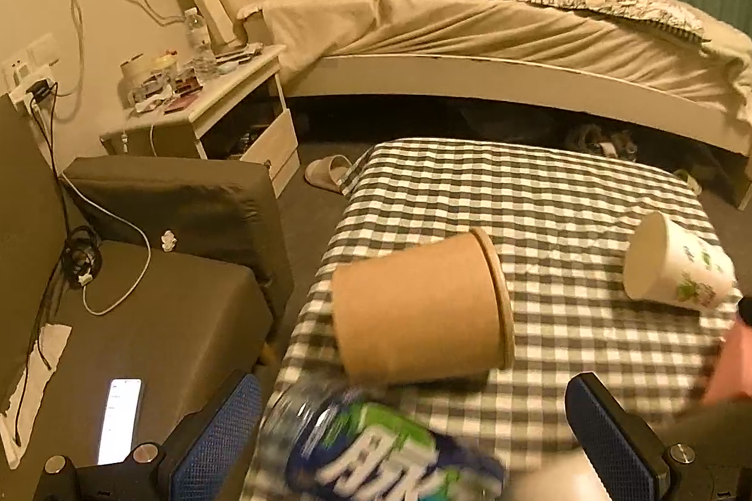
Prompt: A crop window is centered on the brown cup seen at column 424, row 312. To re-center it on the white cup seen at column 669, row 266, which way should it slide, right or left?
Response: right

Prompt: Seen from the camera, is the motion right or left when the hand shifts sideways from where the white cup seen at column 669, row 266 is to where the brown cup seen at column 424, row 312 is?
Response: left

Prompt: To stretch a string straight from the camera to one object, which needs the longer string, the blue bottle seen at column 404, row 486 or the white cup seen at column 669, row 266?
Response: the white cup

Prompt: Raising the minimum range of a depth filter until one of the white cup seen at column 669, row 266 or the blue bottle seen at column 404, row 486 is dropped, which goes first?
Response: the blue bottle

